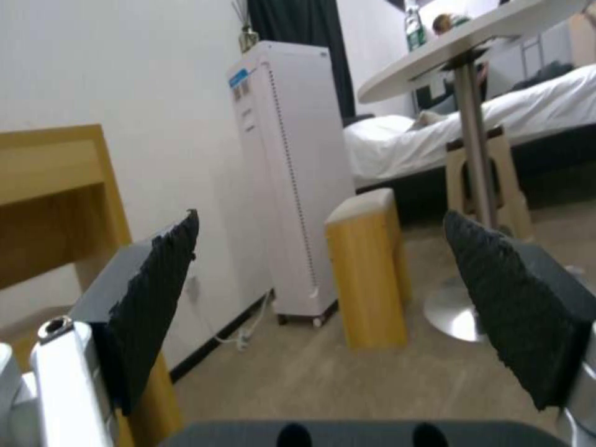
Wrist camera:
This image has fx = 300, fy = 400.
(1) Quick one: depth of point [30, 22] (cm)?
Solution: 115.7 centimetres
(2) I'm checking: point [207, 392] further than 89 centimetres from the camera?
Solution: yes
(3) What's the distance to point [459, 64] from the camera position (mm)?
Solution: 975 millimetres
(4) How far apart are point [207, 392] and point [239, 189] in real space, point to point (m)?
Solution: 0.893 metres
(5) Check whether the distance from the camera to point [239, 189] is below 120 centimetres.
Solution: no
